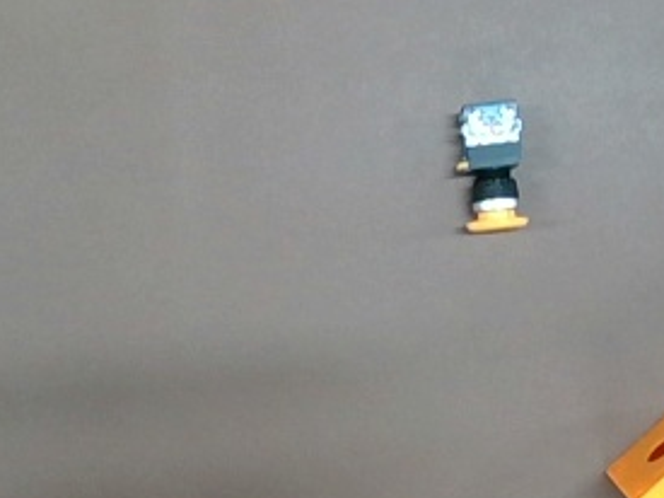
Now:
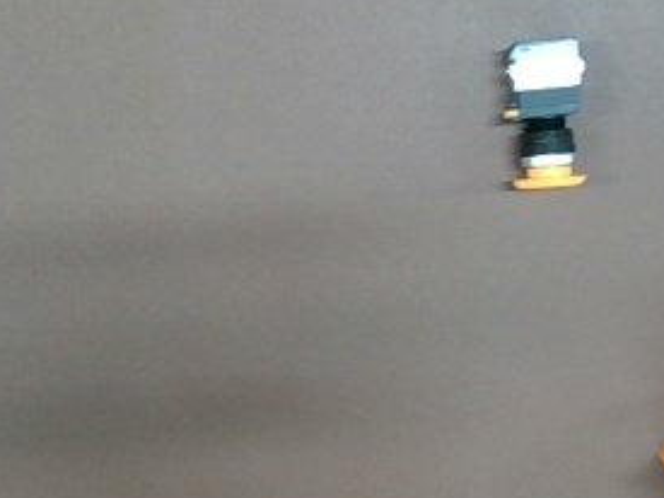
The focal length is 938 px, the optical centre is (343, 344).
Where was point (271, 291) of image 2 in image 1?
[255, 324]
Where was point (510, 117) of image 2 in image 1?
[462, 169]
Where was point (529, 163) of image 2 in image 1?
[480, 207]
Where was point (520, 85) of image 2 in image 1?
[470, 142]
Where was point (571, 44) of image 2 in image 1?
[512, 107]
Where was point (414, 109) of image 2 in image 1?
[379, 164]
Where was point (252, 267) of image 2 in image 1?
[238, 303]
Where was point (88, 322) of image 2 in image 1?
[90, 354]
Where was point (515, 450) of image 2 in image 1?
[475, 468]
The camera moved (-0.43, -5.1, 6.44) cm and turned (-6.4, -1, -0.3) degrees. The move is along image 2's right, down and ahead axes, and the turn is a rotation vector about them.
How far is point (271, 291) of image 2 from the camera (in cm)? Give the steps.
In image 1: (255, 324)
Lens distortion: small
Corrected for the turn = (255, 324) rotated by (6.4, 1, 0.3) degrees = (271, 218)
Parallax in y = 218 - 291 = -73 px
Pixels from centre = 218 - 344 = -126 px
Depth = (focal length × move down - pixels from centre × move ahead) / parallax = (938 × (-5.1) - (-126) × 6.44) / (-73) = (-4783.8 - (-811.44)) / (-73) = -3972.36 / (-73) = 54.4 cm
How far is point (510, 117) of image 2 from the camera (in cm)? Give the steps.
In image 1: (462, 169)
Lens distortion: small
Corrected for the turn = (462, 169) rotated by (6.4, 1, 0.3) degrees = (483, 58)
Parallax in y = 58 - 117 = -59 px
Pixels from centre = 58 - 344 = -286 px
Depth = (focal length × move down - pixels from centre × move ahead) / parallax = (938 × (-5.1) - (-286) × 6.44) / (-59) = (-4783.8 - (-1841.84)) / (-59) = -2941.96 / (-59) = 49.9 cm
